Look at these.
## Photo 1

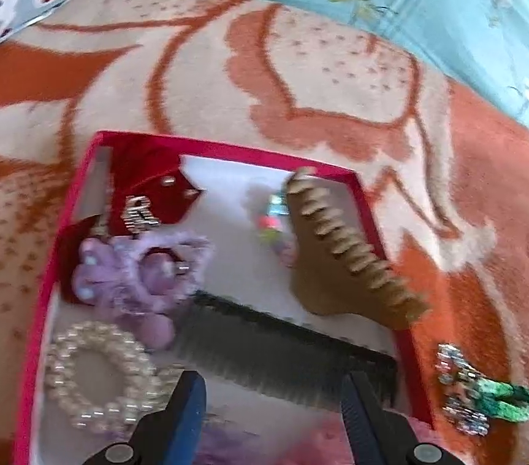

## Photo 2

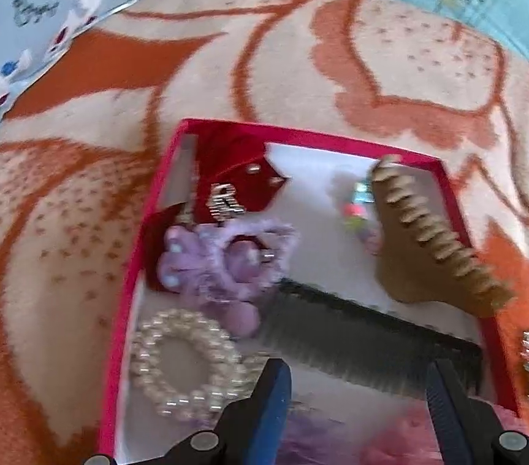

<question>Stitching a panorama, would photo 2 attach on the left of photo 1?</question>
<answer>yes</answer>
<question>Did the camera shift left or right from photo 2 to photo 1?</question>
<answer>right</answer>
